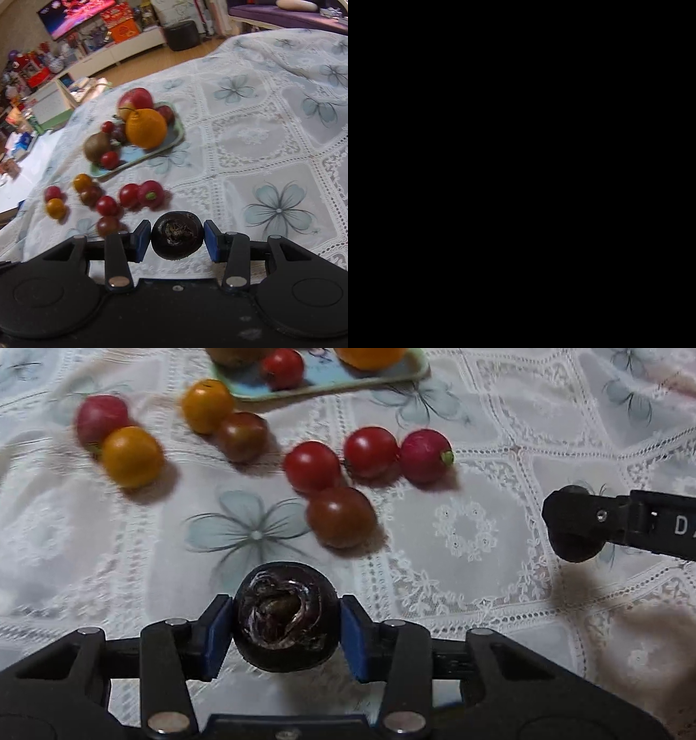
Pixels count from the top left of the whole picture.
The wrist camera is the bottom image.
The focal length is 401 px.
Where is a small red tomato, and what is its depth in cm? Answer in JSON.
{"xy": [283, 368], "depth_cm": 28.7}
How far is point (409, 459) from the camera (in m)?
0.251
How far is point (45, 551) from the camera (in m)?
0.209
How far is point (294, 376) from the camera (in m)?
0.291
